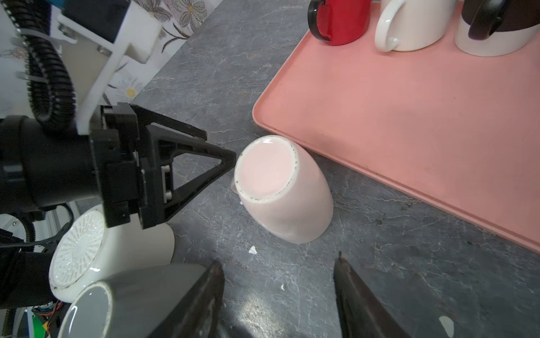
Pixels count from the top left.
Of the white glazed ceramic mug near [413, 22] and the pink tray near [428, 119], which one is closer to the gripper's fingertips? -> the pink tray
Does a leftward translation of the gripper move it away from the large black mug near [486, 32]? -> yes
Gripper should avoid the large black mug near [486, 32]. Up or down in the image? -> down
